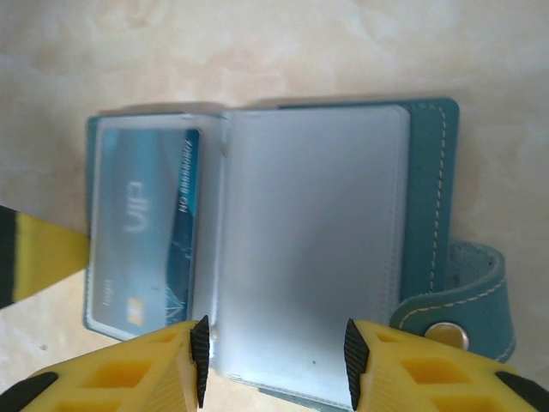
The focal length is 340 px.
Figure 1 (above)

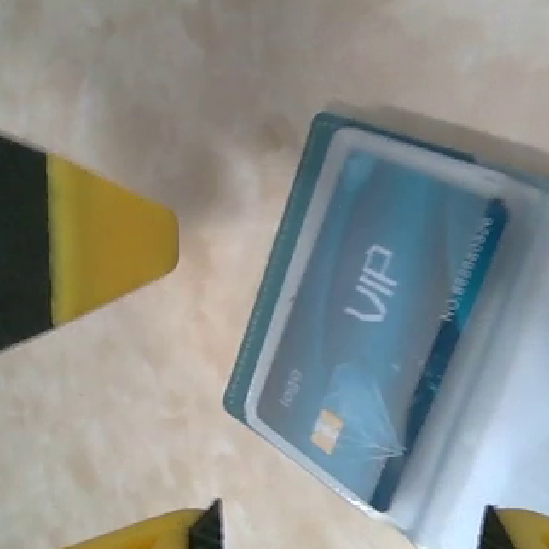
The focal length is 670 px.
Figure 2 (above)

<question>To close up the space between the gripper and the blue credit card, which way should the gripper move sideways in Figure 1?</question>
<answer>left</answer>
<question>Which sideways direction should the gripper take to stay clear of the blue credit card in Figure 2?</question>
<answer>left</answer>
